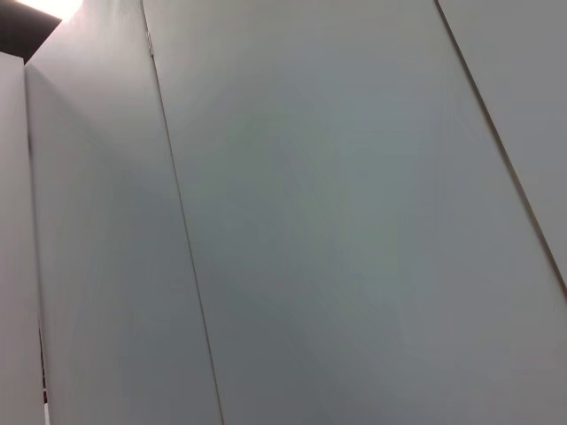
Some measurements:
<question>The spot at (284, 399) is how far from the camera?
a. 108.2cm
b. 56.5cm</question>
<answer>b.</answer>
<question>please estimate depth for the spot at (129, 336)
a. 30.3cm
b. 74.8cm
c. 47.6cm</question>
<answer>b.</answer>
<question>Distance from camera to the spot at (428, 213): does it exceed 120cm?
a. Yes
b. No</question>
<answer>b.</answer>
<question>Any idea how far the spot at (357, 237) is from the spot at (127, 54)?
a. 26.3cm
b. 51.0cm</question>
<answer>b.</answer>
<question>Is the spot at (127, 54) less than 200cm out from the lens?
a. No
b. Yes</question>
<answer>b.</answer>
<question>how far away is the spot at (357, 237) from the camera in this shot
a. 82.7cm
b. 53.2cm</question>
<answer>b.</answer>
